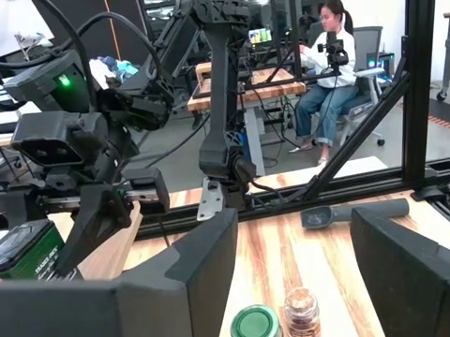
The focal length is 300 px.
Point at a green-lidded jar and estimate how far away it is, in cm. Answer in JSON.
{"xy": [255, 323], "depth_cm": 27.7}
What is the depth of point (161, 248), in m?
0.58
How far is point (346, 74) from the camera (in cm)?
236.8
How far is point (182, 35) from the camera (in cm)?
46.0
